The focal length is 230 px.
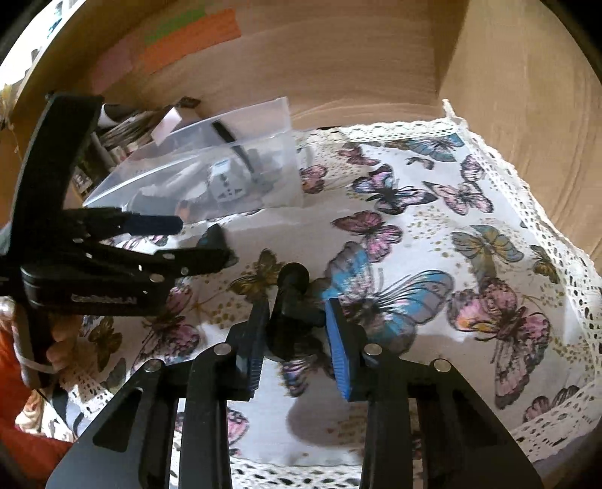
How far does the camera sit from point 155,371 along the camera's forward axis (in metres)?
0.062

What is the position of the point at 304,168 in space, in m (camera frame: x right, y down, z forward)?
(0.011, -0.096, 0.263)

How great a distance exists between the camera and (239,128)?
11.83 inches

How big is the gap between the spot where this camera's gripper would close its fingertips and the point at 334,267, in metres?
0.046

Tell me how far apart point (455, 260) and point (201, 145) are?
0.359 m

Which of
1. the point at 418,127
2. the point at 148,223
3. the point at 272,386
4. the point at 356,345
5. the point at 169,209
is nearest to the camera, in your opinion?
the point at 356,345

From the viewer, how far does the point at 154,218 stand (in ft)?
0.591

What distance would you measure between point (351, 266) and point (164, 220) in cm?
16.6

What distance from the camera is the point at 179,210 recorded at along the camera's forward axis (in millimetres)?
214

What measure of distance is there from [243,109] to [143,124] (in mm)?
199

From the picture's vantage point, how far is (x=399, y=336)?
104 mm

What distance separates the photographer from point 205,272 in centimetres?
14.7

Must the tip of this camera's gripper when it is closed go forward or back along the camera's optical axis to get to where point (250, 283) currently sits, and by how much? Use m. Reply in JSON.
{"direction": "forward", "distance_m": 0.033}

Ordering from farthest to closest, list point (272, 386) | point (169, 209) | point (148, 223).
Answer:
point (169, 209) → point (148, 223) → point (272, 386)

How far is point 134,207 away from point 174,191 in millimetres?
56

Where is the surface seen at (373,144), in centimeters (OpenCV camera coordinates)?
(10.4, -14.2, 27.7)

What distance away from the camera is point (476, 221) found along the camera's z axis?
6.23 inches

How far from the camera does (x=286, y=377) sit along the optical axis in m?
0.112

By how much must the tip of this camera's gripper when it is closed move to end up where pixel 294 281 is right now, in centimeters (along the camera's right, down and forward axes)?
(-0.2, -1.7, 0.8)

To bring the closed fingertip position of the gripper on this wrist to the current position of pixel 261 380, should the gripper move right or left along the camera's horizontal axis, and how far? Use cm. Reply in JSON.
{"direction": "left", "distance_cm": 2.0}

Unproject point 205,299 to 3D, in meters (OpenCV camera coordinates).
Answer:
(-0.066, 0.037, 0.159)

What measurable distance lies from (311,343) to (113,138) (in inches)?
17.18

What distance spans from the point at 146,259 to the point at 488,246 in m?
0.224

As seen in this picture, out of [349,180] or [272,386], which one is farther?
[349,180]

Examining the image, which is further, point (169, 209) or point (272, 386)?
point (169, 209)

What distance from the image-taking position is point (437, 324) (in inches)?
4.12

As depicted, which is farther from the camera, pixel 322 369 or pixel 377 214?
pixel 377 214
